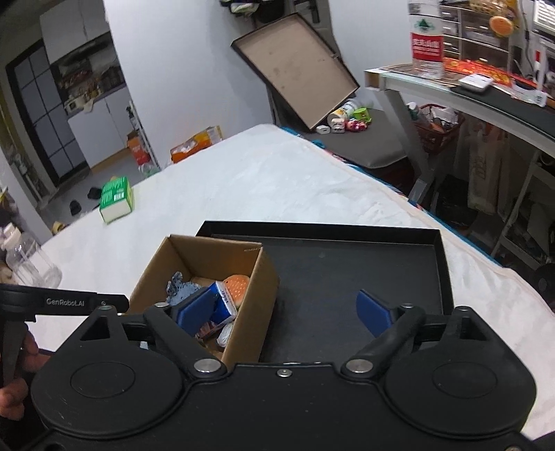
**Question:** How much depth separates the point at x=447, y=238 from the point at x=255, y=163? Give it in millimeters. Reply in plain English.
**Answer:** The depth of the point at x=255, y=163 minus the depth of the point at x=447, y=238 comes out to 300 mm.

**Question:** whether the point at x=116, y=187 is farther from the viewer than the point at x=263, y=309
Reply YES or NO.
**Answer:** YES

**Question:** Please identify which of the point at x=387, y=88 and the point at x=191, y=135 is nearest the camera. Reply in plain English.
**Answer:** Of the point at x=387, y=88 and the point at x=191, y=135, the lower depth value goes to the point at x=387, y=88.

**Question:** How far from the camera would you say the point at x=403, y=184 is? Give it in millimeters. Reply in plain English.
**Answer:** Along the camera's viewing axis, the point at x=403, y=184 is 734 mm out.

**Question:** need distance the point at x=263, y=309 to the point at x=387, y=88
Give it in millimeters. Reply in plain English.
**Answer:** The segment joining the point at x=263, y=309 and the point at x=387, y=88 has a length of 445 mm.

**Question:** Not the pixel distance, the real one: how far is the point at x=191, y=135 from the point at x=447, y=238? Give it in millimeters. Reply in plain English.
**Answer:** The distance of the point at x=191, y=135 from the point at x=447, y=238 is about 1631 mm.

